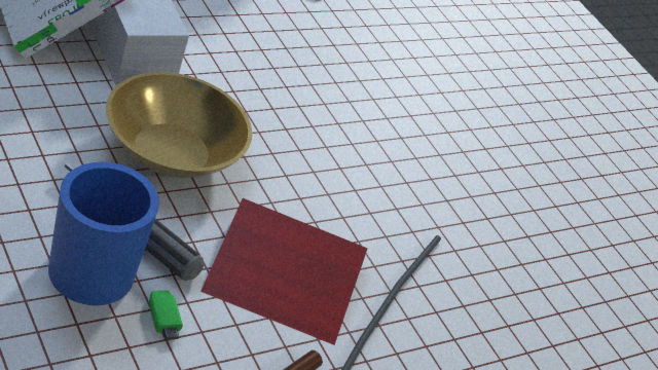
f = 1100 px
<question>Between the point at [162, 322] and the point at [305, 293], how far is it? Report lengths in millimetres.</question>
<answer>94</answer>
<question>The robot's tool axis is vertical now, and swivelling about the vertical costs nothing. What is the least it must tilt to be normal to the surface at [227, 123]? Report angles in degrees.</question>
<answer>52</answer>
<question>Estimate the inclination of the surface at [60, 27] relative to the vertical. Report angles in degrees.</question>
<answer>0</answer>
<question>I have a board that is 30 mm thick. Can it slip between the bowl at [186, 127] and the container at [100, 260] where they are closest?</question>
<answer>yep</answer>
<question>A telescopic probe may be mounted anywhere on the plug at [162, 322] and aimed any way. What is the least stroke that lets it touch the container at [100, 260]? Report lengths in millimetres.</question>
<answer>12</answer>
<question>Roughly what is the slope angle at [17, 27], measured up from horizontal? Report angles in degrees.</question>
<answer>39</answer>
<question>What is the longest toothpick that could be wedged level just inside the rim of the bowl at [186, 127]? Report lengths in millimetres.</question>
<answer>90</answer>
